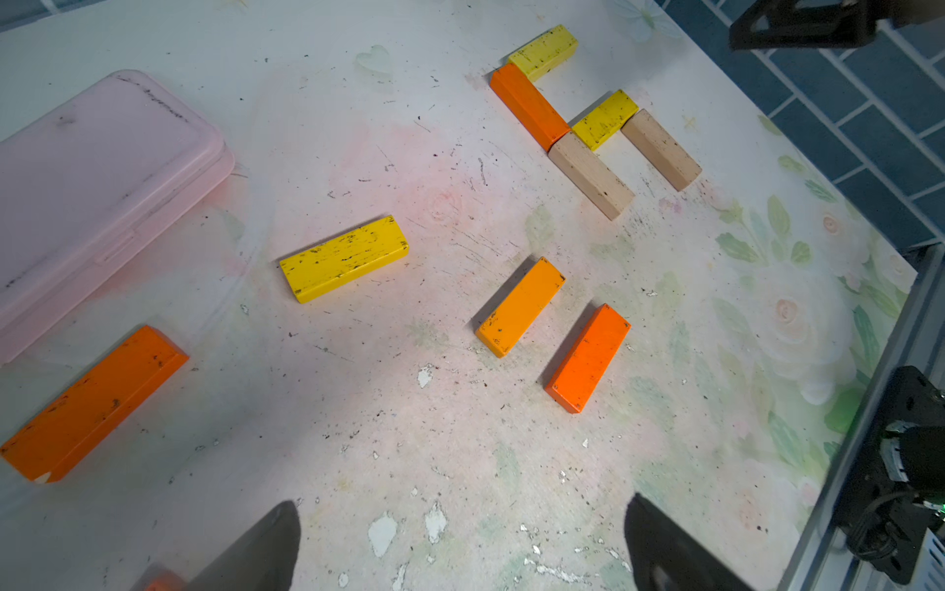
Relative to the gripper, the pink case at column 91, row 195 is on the left.
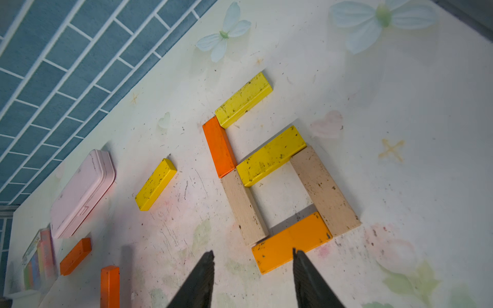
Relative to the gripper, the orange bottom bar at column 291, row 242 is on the right.
